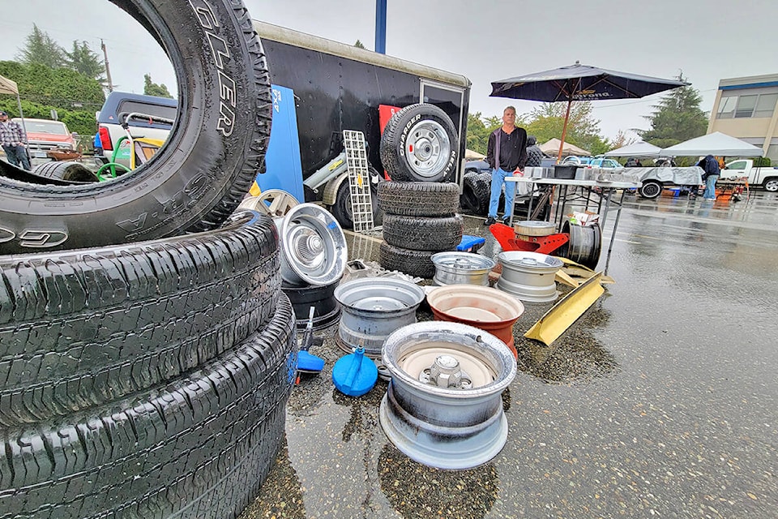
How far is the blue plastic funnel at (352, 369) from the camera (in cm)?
167.5
